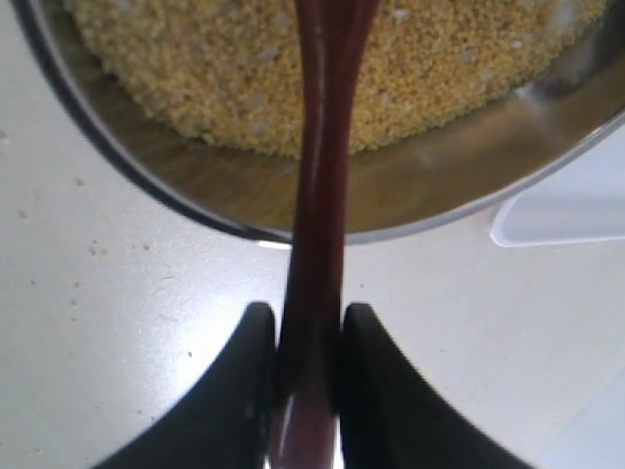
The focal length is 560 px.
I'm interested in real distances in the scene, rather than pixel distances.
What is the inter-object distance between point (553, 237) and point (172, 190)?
0.27 meters

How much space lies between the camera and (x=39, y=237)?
0.18 metres

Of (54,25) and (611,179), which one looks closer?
(54,25)

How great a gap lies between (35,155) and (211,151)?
71 mm

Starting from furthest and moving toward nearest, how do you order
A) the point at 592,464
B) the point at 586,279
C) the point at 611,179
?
the point at 592,464
the point at 586,279
the point at 611,179

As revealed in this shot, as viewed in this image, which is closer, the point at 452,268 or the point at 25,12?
the point at 25,12

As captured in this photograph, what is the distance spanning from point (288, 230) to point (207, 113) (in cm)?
2.8

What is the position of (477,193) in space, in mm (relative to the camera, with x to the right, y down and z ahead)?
(39, -10, 135)

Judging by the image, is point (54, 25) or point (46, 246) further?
point (46, 246)

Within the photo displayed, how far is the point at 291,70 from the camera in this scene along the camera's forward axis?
0.11 m

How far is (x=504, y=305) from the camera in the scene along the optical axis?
1.238 feet

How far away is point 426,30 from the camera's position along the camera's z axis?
122 millimetres

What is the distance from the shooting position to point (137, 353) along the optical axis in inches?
9.70

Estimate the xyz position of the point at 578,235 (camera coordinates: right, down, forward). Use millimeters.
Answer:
(153, 0, 330)

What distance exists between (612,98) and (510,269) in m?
0.22

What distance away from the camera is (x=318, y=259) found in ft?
0.34

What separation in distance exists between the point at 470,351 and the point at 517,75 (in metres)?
0.31

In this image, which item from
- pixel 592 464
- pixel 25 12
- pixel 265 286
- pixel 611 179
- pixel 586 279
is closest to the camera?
pixel 25 12

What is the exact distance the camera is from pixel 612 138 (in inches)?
10.70

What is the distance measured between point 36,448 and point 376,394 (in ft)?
0.80

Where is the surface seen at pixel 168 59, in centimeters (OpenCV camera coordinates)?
(-2.4, -3.0, 9.4)

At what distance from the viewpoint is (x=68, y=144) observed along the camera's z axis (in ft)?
0.51

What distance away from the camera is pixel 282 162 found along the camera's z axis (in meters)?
0.12
